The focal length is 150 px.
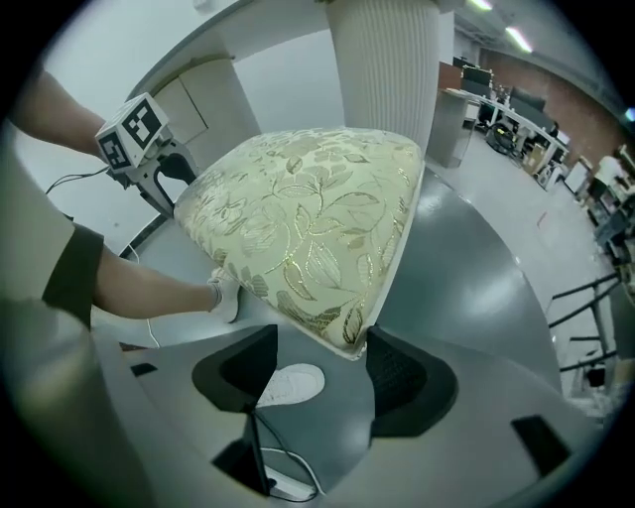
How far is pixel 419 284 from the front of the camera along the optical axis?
434 millimetres

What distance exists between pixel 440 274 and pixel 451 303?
10.5cm

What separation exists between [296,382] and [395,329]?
32.6 centimetres

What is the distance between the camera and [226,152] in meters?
0.439

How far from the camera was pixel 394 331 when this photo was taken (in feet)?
1.254

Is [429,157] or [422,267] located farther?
[429,157]

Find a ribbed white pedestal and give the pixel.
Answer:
(381, 64)

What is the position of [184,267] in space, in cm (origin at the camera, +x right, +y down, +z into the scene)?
(-74.8, 8.2, 65.8)

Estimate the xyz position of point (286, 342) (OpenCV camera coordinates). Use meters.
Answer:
(-0.104, 0.281, 0.419)

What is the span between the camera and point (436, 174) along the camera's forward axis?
0.699 m

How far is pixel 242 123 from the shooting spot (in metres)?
0.411

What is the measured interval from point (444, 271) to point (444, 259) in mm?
47

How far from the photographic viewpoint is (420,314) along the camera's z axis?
1.278 ft

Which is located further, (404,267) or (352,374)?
(404,267)

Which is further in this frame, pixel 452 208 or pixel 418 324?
pixel 452 208

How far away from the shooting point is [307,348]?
405mm

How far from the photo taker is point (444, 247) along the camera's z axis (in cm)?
47.5

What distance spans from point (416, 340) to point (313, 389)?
32.5 centimetres
